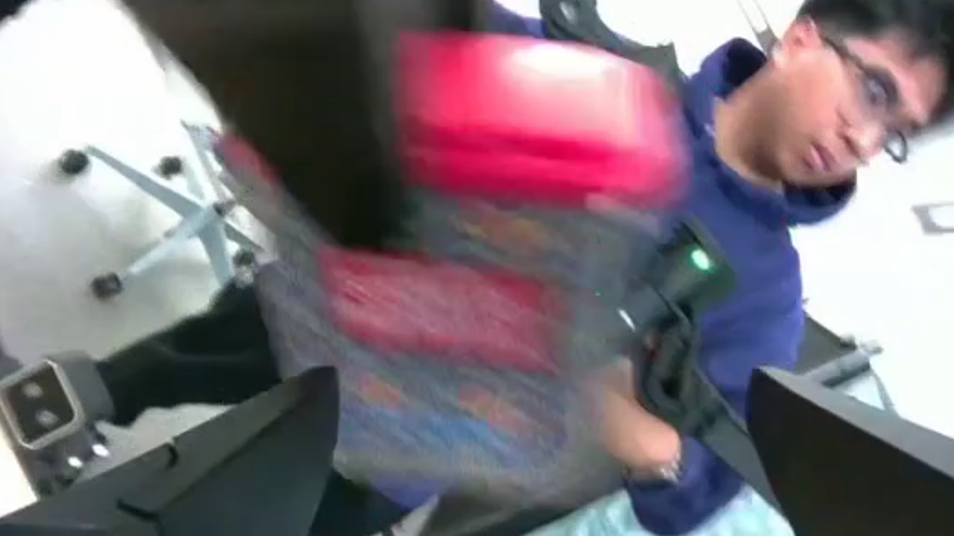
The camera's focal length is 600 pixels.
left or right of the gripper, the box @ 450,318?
Left
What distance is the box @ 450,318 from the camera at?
Roughly 10.0 cm
